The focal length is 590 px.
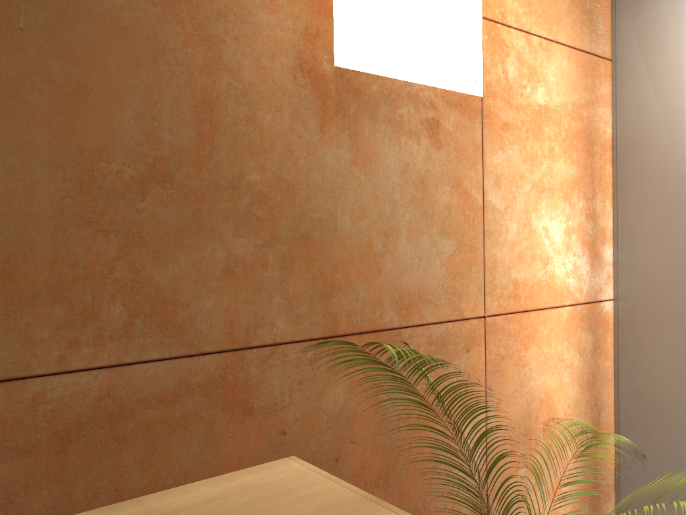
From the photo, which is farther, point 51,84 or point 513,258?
point 513,258

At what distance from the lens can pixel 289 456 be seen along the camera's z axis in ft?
4.88

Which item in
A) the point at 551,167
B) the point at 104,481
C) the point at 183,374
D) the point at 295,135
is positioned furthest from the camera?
the point at 551,167

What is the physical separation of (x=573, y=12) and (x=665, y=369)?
1399mm

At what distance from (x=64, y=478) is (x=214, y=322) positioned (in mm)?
428

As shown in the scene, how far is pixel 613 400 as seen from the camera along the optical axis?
243cm

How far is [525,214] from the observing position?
2.07 m

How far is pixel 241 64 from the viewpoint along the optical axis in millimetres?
1403

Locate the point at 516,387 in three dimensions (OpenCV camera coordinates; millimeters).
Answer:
(596, 448, 2044)

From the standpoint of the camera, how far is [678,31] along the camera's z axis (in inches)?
86.6

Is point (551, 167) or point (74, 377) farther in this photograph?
point (551, 167)

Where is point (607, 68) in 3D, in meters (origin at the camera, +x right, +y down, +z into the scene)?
(1.06, -0.76, 2.39)

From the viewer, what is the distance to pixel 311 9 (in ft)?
5.00

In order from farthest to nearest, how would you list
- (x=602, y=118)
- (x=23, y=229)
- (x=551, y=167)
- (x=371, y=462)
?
(x=602, y=118) > (x=551, y=167) > (x=371, y=462) > (x=23, y=229)

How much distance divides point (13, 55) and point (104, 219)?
0.34 metres

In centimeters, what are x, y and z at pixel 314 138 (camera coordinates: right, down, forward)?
(-7, -31, 153)

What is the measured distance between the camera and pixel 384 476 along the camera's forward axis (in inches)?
66.1

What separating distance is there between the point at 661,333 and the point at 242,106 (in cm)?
182

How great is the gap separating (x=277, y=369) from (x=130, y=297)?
16.0 inches

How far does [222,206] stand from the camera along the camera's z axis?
1375 millimetres

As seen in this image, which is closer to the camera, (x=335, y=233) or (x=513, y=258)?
(x=335, y=233)

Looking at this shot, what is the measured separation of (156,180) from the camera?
128 cm

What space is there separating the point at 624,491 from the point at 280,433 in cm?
168
